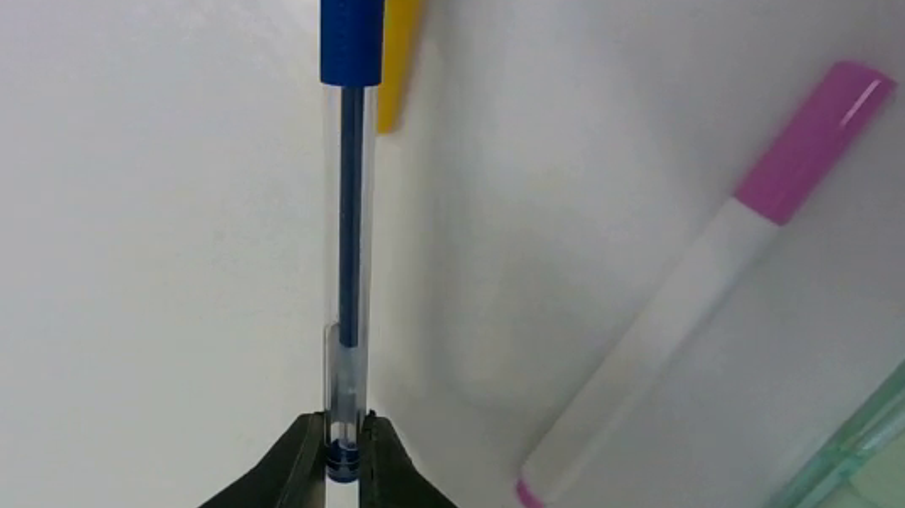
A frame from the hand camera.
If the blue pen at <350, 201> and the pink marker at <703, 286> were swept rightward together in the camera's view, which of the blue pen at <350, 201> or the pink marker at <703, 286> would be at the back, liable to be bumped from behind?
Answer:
The blue pen.
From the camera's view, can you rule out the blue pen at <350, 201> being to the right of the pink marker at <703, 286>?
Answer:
Yes.
